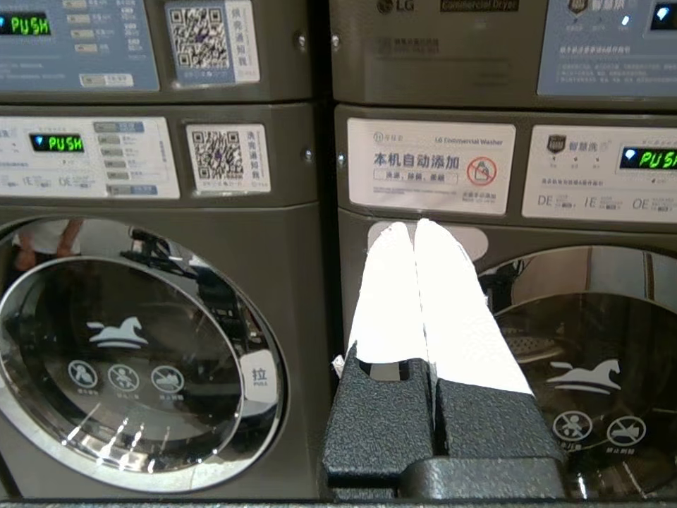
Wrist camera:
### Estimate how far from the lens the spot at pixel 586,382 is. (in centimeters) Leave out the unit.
61

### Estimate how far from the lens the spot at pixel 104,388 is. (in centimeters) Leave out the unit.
81

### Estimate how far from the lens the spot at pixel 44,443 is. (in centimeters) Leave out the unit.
88

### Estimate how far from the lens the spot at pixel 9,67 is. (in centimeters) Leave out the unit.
58

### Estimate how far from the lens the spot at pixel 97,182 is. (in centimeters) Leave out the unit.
63

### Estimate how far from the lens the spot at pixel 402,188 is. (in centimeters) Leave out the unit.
55

